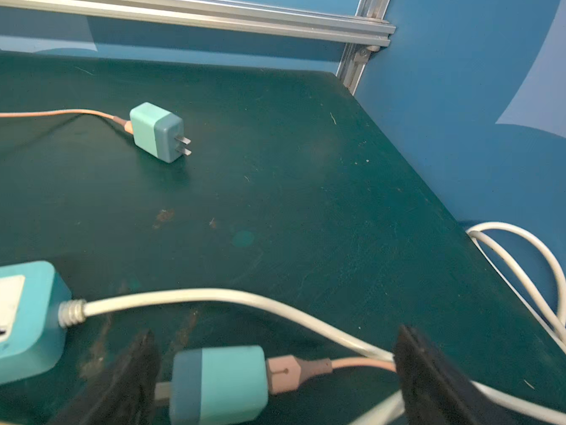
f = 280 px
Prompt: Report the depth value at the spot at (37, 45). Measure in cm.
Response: 34.9 centimeters.

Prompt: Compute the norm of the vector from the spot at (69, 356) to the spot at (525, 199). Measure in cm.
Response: 38.6 centimeters.

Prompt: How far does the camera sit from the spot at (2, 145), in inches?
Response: 9.9 inches.

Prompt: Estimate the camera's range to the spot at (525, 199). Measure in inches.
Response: 11.1 inches.

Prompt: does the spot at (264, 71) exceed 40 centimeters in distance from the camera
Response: Yep.

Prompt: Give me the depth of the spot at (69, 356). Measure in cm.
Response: 16.8 centimeters.

